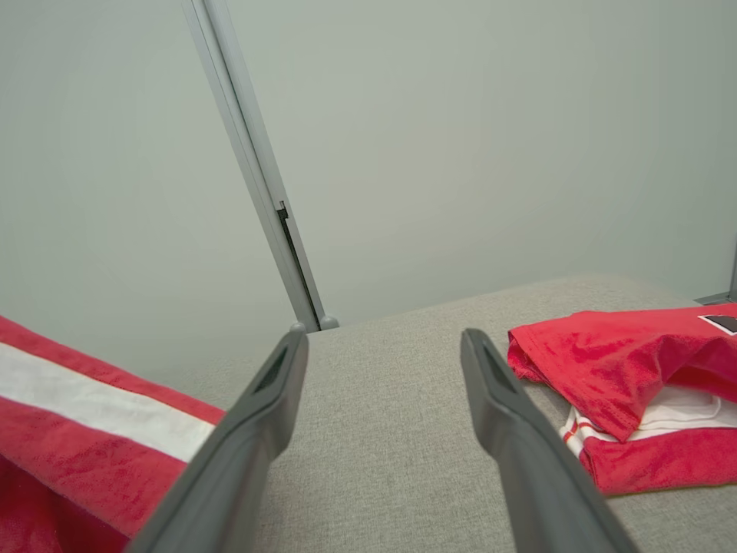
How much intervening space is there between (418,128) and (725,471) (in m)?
0.660

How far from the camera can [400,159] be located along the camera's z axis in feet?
2.410

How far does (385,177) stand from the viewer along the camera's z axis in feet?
2.443

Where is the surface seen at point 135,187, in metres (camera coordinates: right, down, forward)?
(-0.445, -0.168, 0.742)

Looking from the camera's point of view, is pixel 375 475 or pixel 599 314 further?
pixel 599 314

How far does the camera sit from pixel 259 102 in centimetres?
69.8

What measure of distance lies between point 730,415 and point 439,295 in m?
0.623

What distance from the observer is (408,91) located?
0.697 meters

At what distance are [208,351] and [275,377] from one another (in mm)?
858

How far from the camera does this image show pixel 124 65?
673 mm

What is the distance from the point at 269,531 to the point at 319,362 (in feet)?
0.630

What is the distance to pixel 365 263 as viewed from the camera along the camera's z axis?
80.4cm

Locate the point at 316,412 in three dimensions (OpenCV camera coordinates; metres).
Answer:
(-0.045, 0.117, 0.318)

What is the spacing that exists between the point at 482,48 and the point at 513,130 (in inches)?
5.90

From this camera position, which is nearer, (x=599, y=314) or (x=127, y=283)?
(x=599, y=314)

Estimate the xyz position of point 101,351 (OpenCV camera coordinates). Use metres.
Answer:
(-0.609, 0.171, 0.855)

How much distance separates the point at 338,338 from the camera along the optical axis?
461 millimetres

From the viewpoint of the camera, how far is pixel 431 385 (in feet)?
1.044

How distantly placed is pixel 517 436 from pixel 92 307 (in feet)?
3.218

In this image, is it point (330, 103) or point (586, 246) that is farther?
point (586, 246)

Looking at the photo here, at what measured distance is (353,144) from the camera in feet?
2.374

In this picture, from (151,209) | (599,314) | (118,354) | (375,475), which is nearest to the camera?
(375,475)

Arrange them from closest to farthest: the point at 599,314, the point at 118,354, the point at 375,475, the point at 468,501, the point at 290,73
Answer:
the point at 468,501 < the point at 375,475 < the point at 599,314 < the point at 290,73 < the point at 118,354
